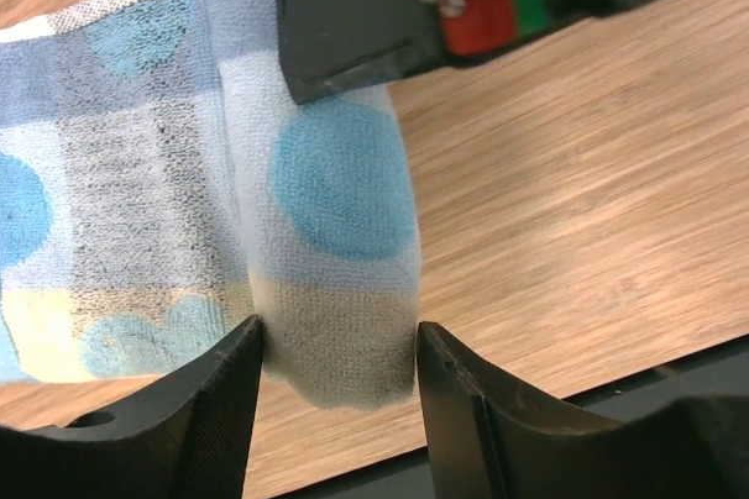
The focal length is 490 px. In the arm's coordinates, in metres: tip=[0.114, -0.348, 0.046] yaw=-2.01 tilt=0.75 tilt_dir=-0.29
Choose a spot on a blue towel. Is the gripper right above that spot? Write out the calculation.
Blue towel: at (151, 195)
Spot straight below the gripper: (343, 335)
Offset right in the image ≈ -0.067 m
Offset up in the image ≈ 0.043 m
Image right, in the arm's axes = (cos(yaw), sin(yaw)) = (cos(-2.01), sin(-2.01)) = (-0.425, -0.905)
Image up, in the arm's axes = (-sin(yaw), cos(yaw)) = (0.905, -0.425)
Move = offset right × image right + offset up × image up = -0.067 × (-0.425, -0.905) + 0.043 × (0.905, -0.425) = (0.067, 0.042) m
Goal = tip + move = (0.114, -0.348) + (0.067, 0.042) = (0.181, -0.306) m
Length of the move = √(0.067² + 0.042²) = 0.079 m
Lined up (within 0.02 m)? 0.079 ≥ 0.02, so no
